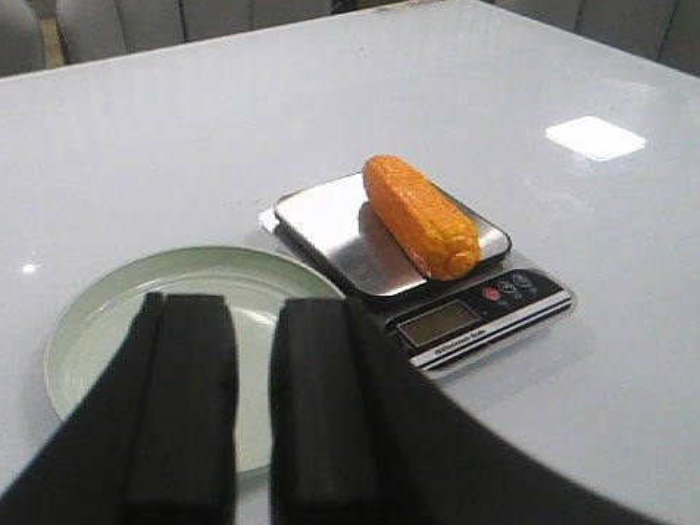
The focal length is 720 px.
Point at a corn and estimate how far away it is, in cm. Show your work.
Location: (437, 236)
Edge pixels: (393, 235), (444, 195)
Apparent span = sqrt((444 - 393)^2 + (235 - 195)^2) = 65 px
True span: about 4.5 cm
Distance from the camera = focal length * true span / apparent span = 720 * 4.5 / 65 = 49.8 cm
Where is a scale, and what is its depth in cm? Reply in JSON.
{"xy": [447, 324], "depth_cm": 47.3}
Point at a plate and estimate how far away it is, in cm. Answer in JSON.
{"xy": [253, 280], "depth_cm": 52.5}
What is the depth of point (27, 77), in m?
0.884
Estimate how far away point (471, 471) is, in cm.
7.0
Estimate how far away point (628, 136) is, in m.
0.750
